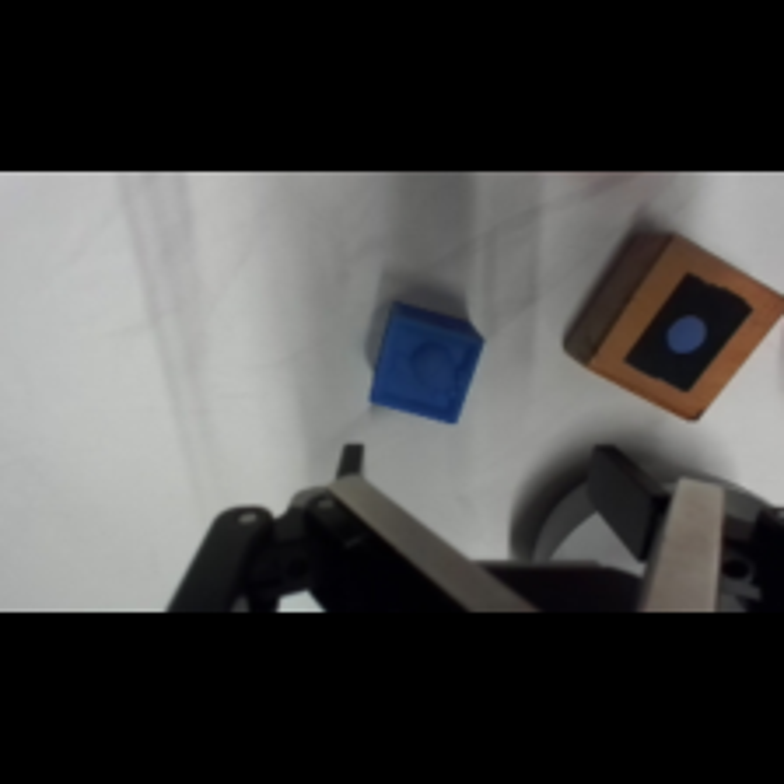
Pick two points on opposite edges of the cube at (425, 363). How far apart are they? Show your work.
Real size ≈ 5.5 cm
Edge pixels: (378, 351), (469, 375)
Size in pixels = √((469 - 378)² + (375 - 351)²) = 94 px
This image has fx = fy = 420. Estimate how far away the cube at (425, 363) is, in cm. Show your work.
Distance from the camera = focal length · real size / size in pixels = 420 · 5.5 / 94 = 24.6 cm
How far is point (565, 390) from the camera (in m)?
0.303
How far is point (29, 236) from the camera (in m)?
0.272
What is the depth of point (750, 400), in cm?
30.5
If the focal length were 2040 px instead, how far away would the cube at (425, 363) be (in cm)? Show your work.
Distance from the camera = focal length · real size / size in pixels = 2040 · 5.5 / 94 = 119.4 cm
